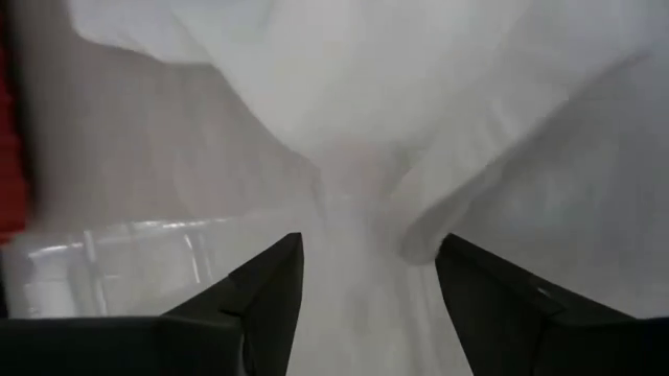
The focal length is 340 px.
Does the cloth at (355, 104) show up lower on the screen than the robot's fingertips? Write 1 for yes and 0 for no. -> 0
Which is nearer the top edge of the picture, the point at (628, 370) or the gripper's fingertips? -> the gripper's fingertips
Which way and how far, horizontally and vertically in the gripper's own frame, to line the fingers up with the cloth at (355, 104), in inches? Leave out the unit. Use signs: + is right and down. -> -0.1, -1.6
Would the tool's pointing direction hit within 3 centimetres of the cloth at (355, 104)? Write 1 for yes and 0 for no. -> 0
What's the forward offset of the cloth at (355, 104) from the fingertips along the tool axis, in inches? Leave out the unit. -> 2.0
